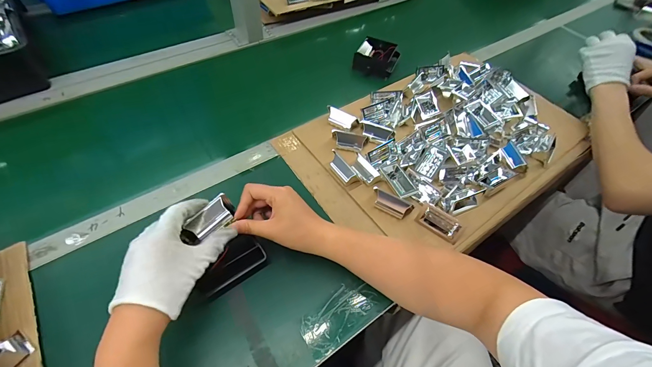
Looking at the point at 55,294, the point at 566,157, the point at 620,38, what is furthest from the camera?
the point at 620,38

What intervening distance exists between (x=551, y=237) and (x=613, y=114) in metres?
0.303

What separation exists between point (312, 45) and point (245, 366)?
0.841m

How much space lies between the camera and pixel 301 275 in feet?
1.293

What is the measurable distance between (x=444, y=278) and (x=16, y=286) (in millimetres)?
527

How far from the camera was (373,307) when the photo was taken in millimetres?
378

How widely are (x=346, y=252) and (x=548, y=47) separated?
3.456ft

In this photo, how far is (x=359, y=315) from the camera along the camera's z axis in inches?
14.58

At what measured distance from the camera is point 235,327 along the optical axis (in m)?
0.358

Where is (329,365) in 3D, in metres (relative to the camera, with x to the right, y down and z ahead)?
(0.010, 0.521, 0.847)

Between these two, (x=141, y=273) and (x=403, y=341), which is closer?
(x=141, y=273)

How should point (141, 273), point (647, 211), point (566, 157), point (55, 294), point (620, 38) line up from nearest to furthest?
point (141, 273) < point (55, 294) < point (647, 211) < point (566, 157) < point (620, 38)

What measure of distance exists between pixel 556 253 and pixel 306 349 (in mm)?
657

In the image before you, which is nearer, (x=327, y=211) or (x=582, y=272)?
(x=327, y=211)

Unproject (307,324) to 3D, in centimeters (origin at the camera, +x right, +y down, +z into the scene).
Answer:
(-2.2, 17.3, 36.3)

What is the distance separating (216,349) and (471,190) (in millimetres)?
439

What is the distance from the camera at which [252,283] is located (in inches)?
14.99

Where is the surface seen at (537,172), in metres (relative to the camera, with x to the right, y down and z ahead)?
(0.371, -0.019, 0.519)

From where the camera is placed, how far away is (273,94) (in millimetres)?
980

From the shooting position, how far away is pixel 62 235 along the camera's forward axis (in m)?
0.418

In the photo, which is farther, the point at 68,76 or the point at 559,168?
the point at 68,76

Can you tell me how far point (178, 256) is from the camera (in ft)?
0.976

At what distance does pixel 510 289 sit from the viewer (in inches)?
13.07
